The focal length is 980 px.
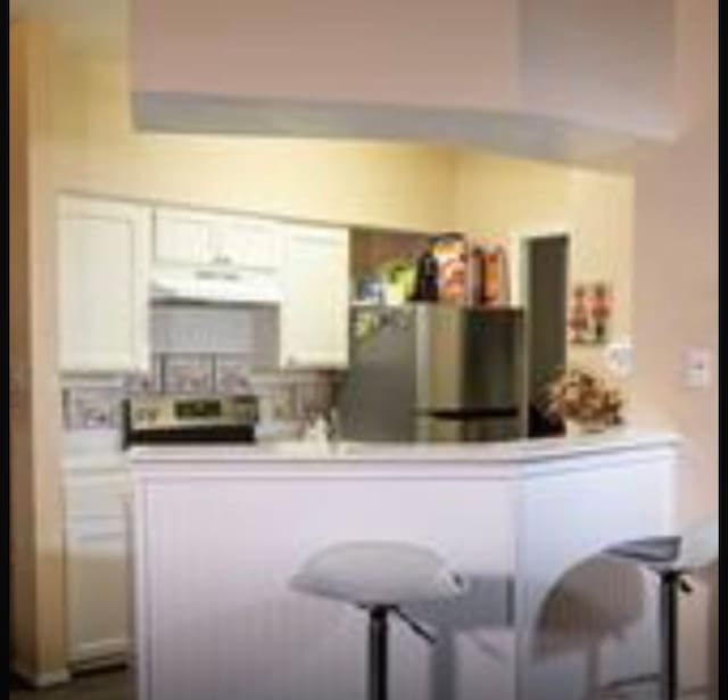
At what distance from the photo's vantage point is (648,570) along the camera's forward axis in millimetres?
3197

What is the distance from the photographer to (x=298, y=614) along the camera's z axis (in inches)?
111

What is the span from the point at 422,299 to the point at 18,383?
2.36 m

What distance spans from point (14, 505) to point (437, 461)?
2.20 m

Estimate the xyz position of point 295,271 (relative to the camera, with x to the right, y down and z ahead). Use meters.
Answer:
(-0.36, -0.41, 5.12)

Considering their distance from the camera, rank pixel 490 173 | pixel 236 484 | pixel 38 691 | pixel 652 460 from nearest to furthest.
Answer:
1. pixel 236 484
2. pixel 652 460
3. pixel 38 691
4. pixel 490 173

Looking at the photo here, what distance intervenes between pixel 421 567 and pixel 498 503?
0.54 m

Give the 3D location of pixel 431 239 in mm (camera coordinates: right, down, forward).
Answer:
(410, -668, 5906)

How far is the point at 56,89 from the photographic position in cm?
416

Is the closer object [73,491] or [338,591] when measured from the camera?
[338,591]

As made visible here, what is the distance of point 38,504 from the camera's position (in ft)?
13.2

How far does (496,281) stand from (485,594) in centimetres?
303

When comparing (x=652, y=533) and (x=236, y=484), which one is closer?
(x=236, y=484)

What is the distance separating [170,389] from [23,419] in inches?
36.4

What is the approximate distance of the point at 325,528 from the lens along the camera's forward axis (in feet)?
9.22

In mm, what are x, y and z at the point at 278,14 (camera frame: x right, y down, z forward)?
(-253, -989, 2875)

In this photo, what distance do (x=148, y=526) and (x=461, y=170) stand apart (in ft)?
12.4

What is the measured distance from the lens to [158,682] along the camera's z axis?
9.06 feet

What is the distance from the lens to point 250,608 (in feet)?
9.21

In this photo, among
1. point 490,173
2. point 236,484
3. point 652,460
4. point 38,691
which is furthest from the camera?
point 490,173

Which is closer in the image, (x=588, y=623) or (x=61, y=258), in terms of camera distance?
(x=588, y=623)

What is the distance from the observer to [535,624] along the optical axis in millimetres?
2988

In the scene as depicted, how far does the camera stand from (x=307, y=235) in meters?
5.17
